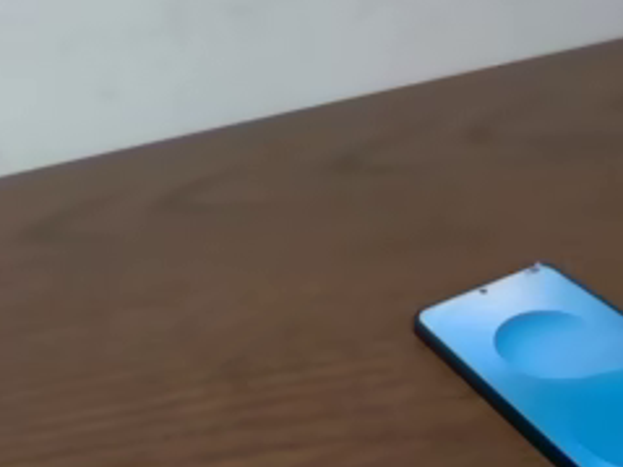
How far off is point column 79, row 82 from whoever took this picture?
about 58.4 cm

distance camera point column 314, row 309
about 41.8 cm

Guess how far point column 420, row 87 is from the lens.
about 64.9 cm

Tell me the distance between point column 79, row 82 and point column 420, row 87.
about 25.0 cm

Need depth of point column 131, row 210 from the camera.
about 52.7 cm

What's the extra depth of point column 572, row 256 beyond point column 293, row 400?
about 7.6 cm

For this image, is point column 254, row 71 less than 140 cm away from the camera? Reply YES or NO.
YES

